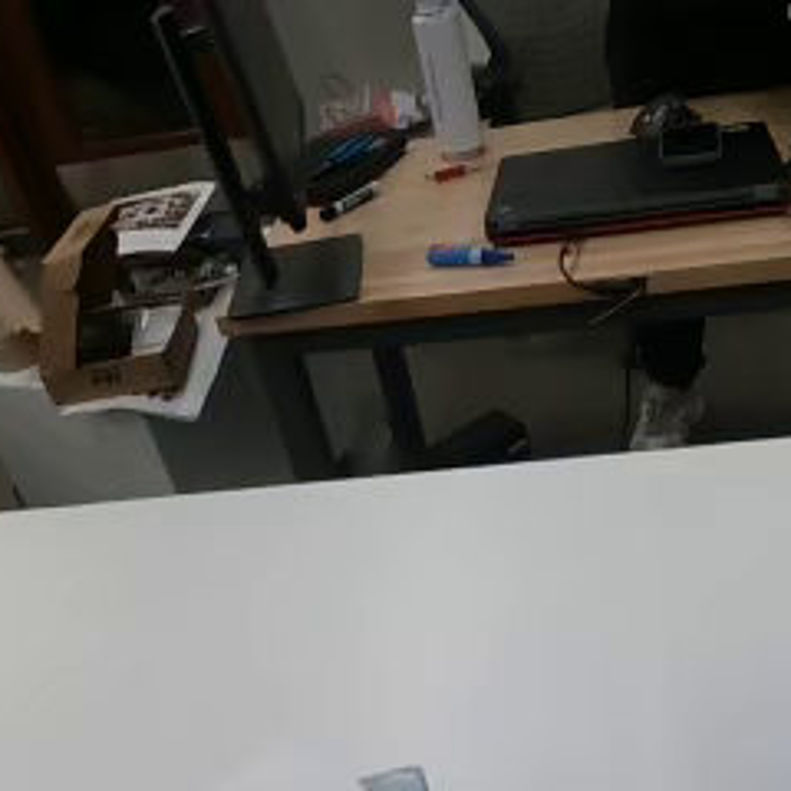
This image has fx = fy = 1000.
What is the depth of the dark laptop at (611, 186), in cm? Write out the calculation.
Actual size ~ 35.8 cm
Edge pixels: (491, 202), (782, 165)
Size in pixels = sqrt((782 - 491)**2 + (202 - 165)**2) = 293 px
Distance from the camera = focal length * actual size / size in pixels = 1000 * 35.8 / 293 = 122.2 cm
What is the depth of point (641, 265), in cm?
116.7
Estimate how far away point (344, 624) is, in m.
0.610
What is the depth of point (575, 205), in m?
1.255
